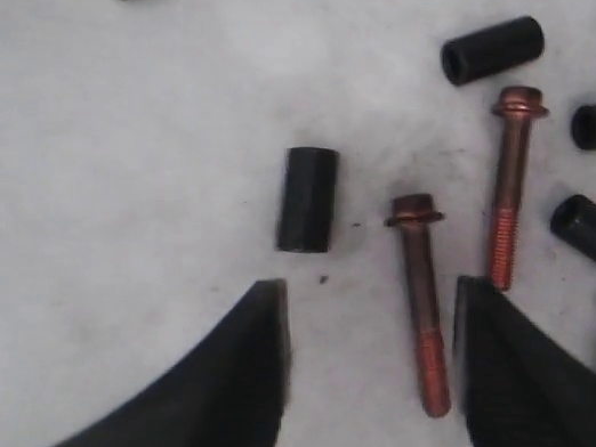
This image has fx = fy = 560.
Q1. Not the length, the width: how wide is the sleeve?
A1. about 17 millimetres

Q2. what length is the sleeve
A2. about 35 millimetres

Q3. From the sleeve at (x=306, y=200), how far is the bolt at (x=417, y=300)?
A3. about 52 millimetres

